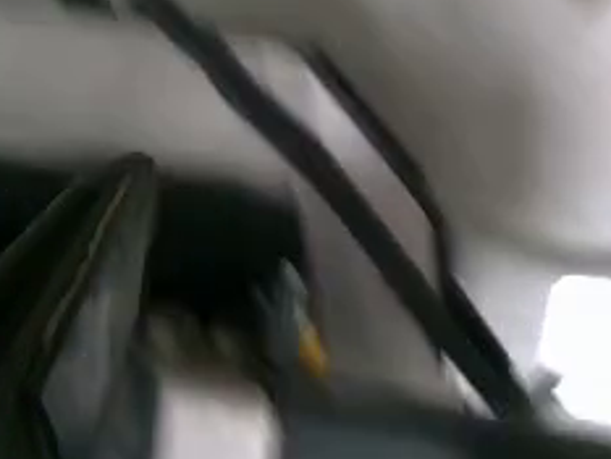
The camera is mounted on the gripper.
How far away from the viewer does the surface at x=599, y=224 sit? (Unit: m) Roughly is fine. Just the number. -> 0.77
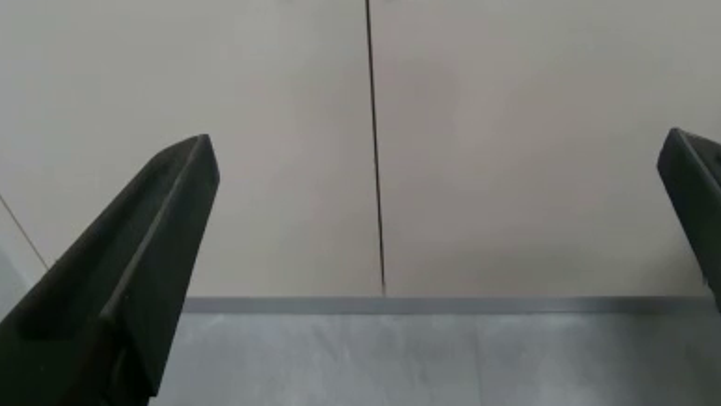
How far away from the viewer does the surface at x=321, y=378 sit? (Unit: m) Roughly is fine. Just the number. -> 0.78
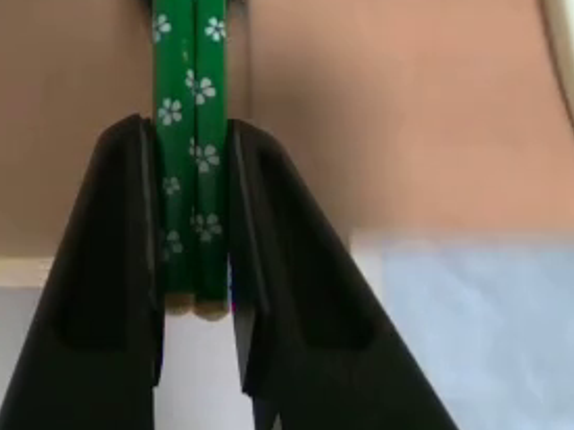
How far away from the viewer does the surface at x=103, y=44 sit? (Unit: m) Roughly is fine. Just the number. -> 0.15
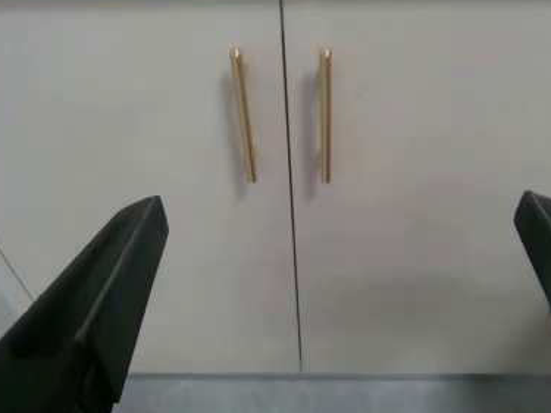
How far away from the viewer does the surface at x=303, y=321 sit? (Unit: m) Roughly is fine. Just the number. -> 0.72
